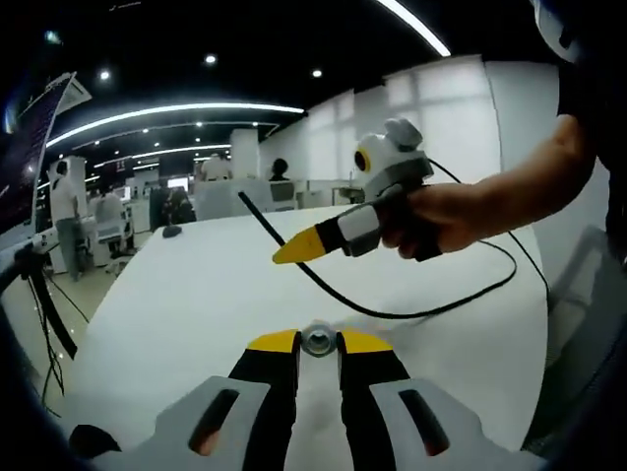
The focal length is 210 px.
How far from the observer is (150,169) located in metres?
4.558

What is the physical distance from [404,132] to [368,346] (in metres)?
0.195

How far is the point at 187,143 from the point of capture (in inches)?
195.26

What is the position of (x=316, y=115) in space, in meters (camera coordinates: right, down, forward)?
(0.060, -2.836, 4.356)

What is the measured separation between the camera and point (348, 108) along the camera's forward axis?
348.3 centimetres

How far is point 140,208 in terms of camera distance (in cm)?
380.2

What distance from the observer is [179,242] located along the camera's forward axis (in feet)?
2.000

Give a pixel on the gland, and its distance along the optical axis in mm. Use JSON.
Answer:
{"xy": [317, 339], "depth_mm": 117}

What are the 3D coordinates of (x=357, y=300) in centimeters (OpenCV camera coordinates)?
(6.5, 9.5, 29.1)

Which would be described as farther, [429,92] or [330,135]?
[330,135]

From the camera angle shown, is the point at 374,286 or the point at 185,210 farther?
the point at 185,210

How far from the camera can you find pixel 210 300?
28.7 cm

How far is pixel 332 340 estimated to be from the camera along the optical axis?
0.114m

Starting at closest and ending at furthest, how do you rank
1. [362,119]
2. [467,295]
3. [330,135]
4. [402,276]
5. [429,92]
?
1. [467,295]
2. [402,276]
3. [429,92]
4. [362,119]
5. [330,135]

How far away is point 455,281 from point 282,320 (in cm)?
31.0

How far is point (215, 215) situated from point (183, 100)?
3.920 m

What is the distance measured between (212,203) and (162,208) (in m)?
1.626

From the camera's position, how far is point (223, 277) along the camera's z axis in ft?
1.206
